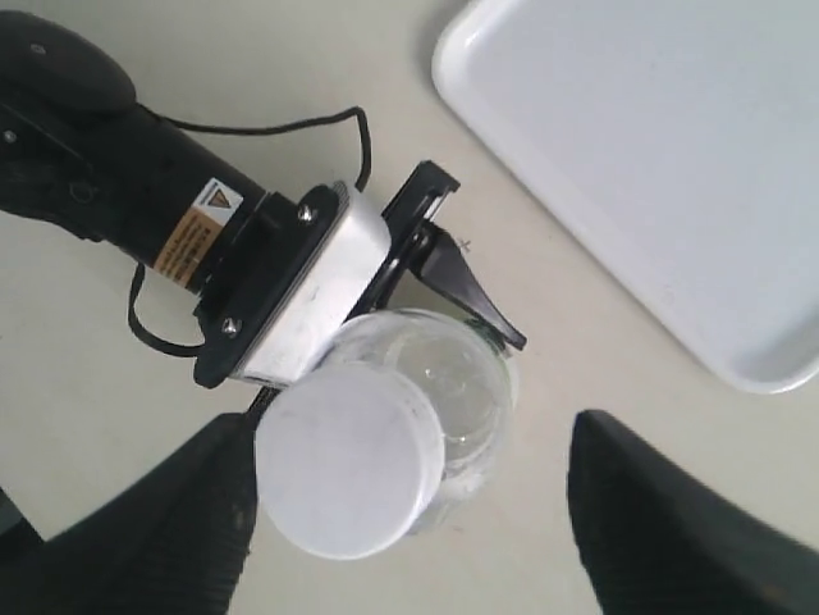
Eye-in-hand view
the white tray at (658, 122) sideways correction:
Right: 136 mm.
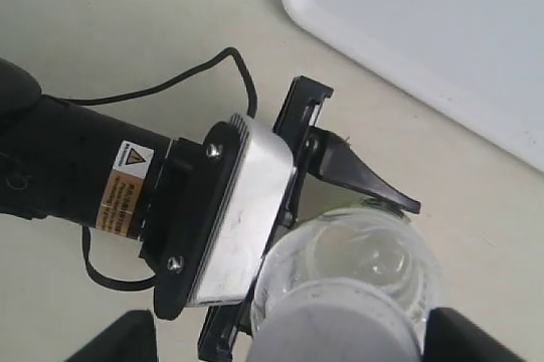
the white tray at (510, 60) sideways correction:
Right: 139 mm.
